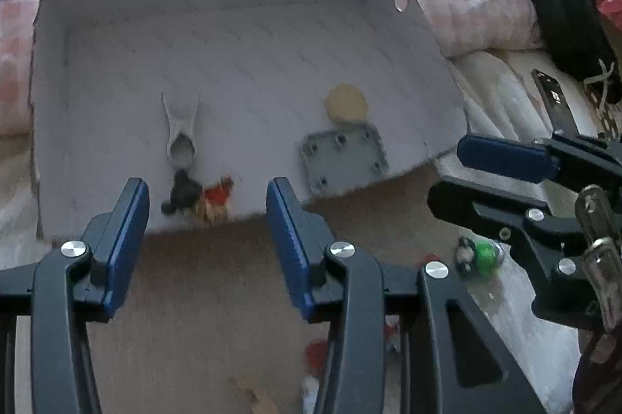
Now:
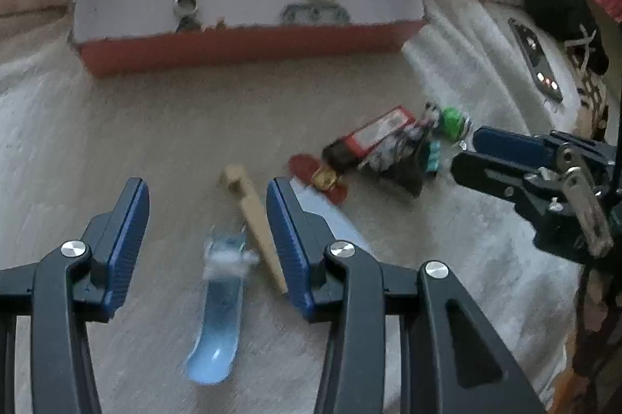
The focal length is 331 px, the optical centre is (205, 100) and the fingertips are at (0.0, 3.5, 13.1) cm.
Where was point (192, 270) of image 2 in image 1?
out of view
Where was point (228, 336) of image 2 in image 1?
out of view
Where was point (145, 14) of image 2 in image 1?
[133, 163]
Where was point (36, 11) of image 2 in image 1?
[5, 138]
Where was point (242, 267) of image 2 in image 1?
out of view
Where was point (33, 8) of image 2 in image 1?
[1, 135]
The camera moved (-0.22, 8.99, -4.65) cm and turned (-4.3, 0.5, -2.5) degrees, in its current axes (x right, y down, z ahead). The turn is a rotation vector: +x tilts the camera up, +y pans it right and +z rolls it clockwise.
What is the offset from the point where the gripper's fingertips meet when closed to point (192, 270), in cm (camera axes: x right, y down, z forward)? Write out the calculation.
Same point in image 1: out of view, so can't triangulate
Depth by eye ≈ 14.9 cm
Right of the camera ≈ -0.6 cm
Down from the camera ≈ 8.4 cm
Offset = (right, down, depth) − fingertips = (-0.6, 8.4, 14.9) − (0.0, 3.5, 13.1) = (-0.6, 4.9, 1.8) cm
Between the fingers? no
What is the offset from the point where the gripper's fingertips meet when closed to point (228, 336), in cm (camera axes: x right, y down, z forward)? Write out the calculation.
Same point in image 1: out of view, so can't triangulate
Depth by eye ≈ 11.6 cm
Right of the camera ≈ 1.0 cm
Down from the camera ≈ 10.2 cm
Offset = (right, down, depth) − fingertips = (1.0, 10.2, 11.6) − (0.0, 3.5, 13.1) = (1.0, 6.7, -1.5) cm
Between the fingers? no
